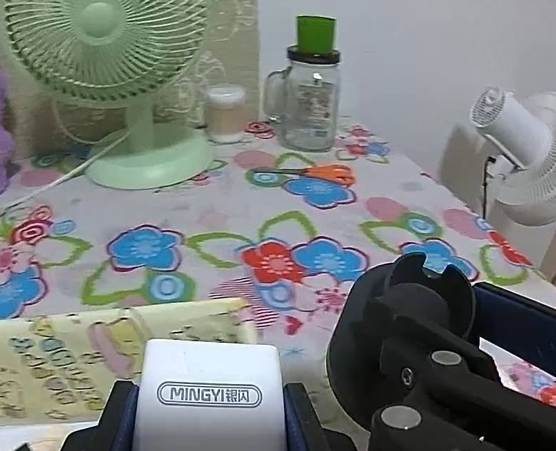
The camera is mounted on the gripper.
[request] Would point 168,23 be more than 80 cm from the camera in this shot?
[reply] no
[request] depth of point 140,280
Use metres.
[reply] That's 0.367 m.
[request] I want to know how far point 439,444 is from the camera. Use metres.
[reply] Around 0.061 m.
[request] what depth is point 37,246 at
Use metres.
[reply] The depth is 0.401 m.
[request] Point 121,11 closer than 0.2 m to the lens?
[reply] no
